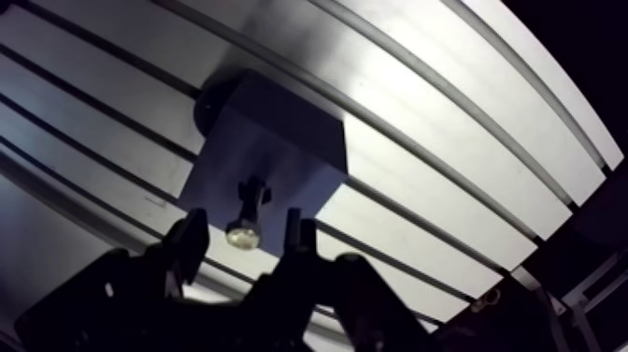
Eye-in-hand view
Input: The point at (495,110) vs the point at (258,154): is the first one nearer the camera? Return a boolean.
Output: False
Input: Estimate the camera's range to the point at (77,118).
Output: Roughly 25.2 cm
Input: The point at (446,63) — depth?
Output: Roughly 21.7 cm
